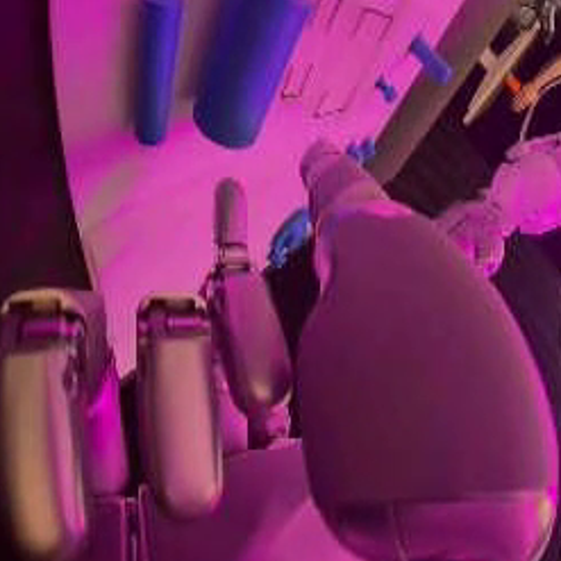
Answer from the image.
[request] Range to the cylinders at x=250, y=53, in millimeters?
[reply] 102 mm
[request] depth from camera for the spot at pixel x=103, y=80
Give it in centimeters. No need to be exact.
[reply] 9 cm
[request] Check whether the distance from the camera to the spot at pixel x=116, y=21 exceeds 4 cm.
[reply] yes
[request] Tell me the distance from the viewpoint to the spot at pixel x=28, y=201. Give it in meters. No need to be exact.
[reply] 0.10 m
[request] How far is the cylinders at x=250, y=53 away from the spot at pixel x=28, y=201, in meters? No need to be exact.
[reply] 0.10 m
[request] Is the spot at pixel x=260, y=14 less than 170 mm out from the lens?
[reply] yes
